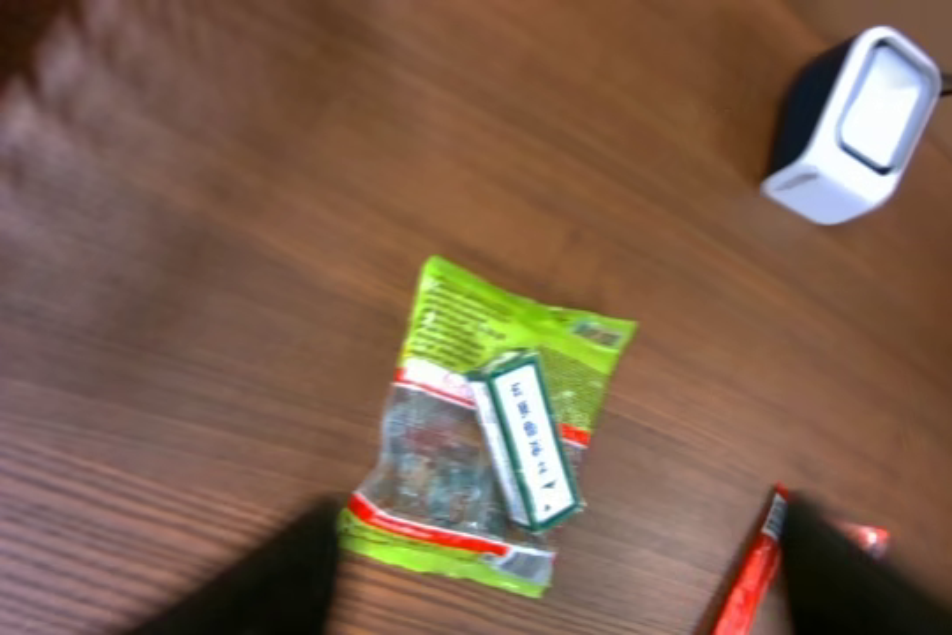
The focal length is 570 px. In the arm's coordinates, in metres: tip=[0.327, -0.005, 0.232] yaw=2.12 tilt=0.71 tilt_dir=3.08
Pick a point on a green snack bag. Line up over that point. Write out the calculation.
Green snack bag: at (427, 521)
Where the gripper would land: (364, 421)
Error right in the image ≈ 0.029 m
Error up in the image ≈ -0.049 m
Image right, in the arm's axes = (cos(yaw), sin(yaw)) = (cos(2.12), sin(2.12)) = (-0.522, 0.853)
Image up, in the arm's axes = (-sin(yaw), cos(yaw)) = (-0.853, -0.522)
Move = error right × image right + error up × image up = 0.029 × (-0.522, 0.853) + (-0.049) × (-0.853, -0.522) = (0.027, 0.050) m
Target = tip + move = (0.327, -0.005) + (0.027, 0.050) = (0.354, 0.045) m
Distance to move = √(0.027² + 0.050²) = 0.057 m
Lined up before the move (within 0.02 m)? 0.057 ≥ 0.02, so no
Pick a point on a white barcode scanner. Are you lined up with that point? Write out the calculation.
White barcode scanner: at (866, 90)
Where the gripper would land: (364, 421)
Error right in the image ≈ 0.320 m
Error up in the image ≈ 0.231 m
Image right, in the arm's axes = (cos(yaw), sin(yaw)) = (cos(2.12), sin(2.12)) = (-0.522, 0.853)
Image up, in the arm's axes = (-sin(yaw), cos(yaw)) = (-0.853, -0.522)
Move = error right × image right + error up × image up = 0.320 × (-0.522, 0.853) + 0.231 × (-0.853, -0.522) = (-0.364, 0.152) m
Target = tip + move = (0.327, -0.005) + (-0.364, 0.152) = (-0.037, 0.147) m
Distance to move = √((-0.364)² + 0.152²) = 0.394 m
Lined up (within 0.02 m)? 0.394 ≥ 0.02, so no
